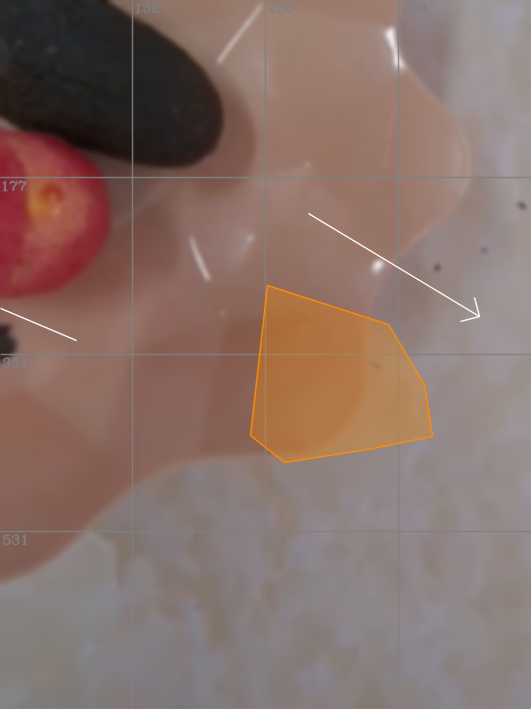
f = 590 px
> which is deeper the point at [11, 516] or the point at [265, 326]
point at [265, 326]
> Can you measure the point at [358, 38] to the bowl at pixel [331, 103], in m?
0.026
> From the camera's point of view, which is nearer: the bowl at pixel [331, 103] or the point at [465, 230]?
bowl at pixel [331, 103]
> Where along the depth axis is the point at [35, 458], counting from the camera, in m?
0.198
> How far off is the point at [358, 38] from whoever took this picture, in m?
0.197
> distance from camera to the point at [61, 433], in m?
0.205
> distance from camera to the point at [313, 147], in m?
0.219
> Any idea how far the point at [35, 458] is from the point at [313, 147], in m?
0.136
